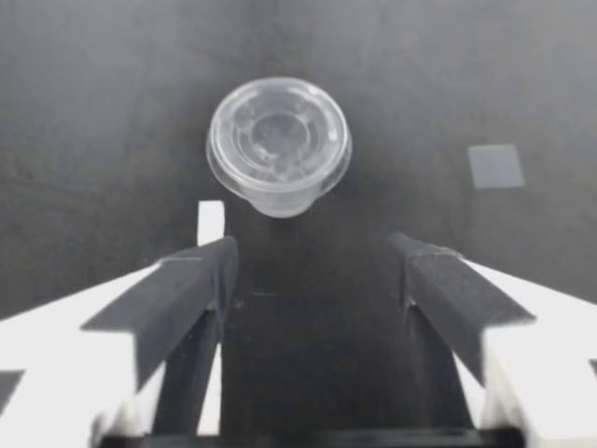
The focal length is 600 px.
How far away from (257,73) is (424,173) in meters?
0.075

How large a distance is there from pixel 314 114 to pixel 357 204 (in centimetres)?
3.7

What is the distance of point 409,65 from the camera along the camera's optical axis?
0.767 ft

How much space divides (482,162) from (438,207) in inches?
1.00

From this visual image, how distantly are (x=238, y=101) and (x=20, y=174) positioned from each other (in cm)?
8.6

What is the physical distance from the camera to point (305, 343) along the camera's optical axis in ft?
0.611

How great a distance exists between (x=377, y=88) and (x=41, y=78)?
0.129 meters

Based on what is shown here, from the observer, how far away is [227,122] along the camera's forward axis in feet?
0.607

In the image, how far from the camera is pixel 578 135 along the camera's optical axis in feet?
0.725

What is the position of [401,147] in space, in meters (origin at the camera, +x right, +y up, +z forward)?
(0.031, 0.027, 0.218)

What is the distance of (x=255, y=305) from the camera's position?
19.1 centimetres

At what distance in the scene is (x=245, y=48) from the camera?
236mm

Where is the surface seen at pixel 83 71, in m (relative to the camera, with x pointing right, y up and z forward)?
(-0.090, 0.058, 0.230)

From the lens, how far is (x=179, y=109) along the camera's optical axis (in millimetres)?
223

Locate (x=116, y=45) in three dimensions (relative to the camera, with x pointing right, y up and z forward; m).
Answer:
(-0.079, 0.070, 0.235)

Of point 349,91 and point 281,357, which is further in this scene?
point 349,91

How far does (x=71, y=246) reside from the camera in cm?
19.8

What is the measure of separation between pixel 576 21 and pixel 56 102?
209mm

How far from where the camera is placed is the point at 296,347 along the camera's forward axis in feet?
0.608

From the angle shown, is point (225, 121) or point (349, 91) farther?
point (349, 91)

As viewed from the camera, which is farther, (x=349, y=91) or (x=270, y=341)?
(x=349, y=91)
